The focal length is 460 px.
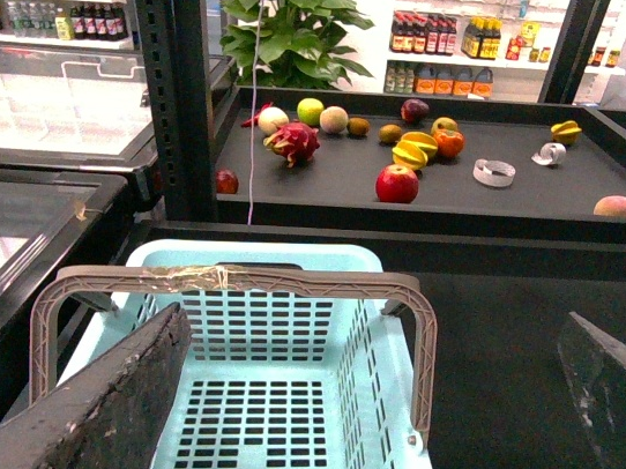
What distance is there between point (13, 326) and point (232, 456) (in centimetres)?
28.3

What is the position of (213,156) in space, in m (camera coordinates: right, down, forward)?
(-0.182, -0.142, 0.848)

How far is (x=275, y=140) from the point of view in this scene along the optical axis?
3.838 ft

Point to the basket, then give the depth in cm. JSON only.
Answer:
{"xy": [259, 259], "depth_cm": 56.7}

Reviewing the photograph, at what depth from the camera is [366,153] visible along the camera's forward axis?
1338 millimetres

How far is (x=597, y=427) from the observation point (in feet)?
0.279

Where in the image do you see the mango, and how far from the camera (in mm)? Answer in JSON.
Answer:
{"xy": [389, 133], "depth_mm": 1369}

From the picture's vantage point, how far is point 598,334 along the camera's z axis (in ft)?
0.284

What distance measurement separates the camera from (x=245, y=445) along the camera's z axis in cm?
55.0

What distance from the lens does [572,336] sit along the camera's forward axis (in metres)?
0.093

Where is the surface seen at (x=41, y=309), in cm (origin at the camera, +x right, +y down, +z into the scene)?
(-19.2, 5.3, 32.8)

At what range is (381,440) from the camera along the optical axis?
41.8 centimetres

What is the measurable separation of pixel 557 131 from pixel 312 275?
4.576ft

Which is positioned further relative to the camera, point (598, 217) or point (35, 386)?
point (598, 217)

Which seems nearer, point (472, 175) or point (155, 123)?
point (155, 123)

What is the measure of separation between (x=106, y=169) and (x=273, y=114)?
610 millimetres

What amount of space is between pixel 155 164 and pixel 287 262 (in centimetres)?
40.8

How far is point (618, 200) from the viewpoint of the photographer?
1030 millimetres

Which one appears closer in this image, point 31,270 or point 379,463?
point 379,463
